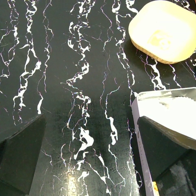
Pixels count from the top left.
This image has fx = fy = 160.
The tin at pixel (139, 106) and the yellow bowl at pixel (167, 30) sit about 225 millimeters from each other.
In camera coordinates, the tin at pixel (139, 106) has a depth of 265 millimeters.
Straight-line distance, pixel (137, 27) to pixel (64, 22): 177 millimeters.
